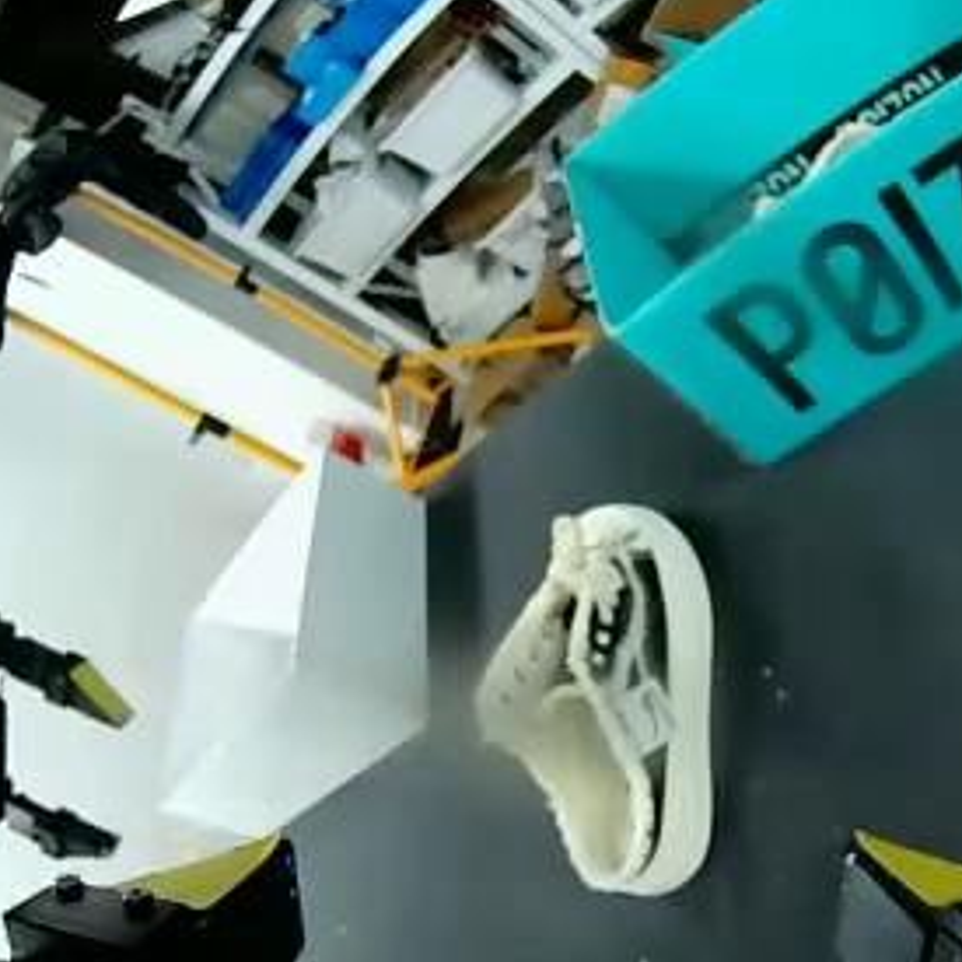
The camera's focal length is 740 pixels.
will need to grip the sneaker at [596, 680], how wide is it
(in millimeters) 139mm
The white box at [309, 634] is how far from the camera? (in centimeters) 60.7cm
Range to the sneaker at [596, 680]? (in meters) 0.398m
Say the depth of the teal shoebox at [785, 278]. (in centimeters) 36.2cm
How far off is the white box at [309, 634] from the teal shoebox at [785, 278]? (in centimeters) 46.7cm
